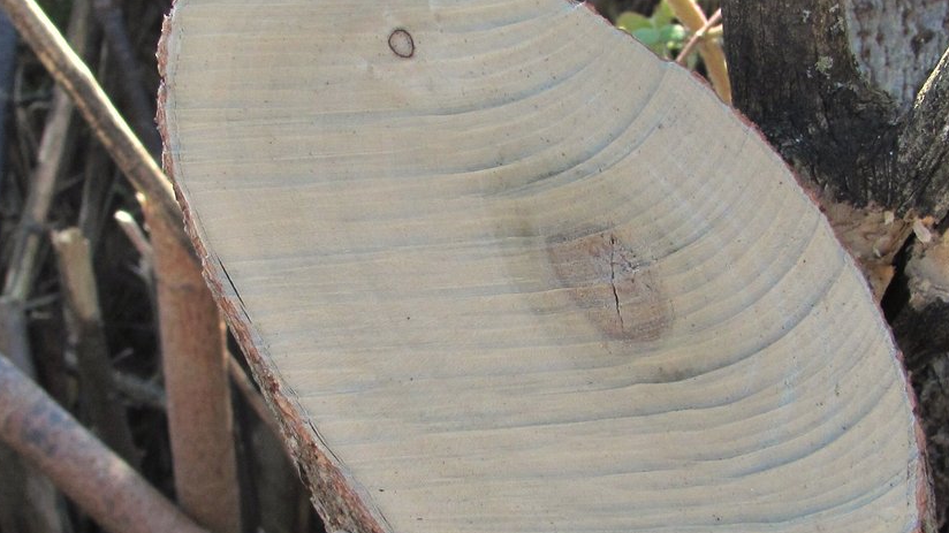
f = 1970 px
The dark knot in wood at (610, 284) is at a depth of 37.8 cm.
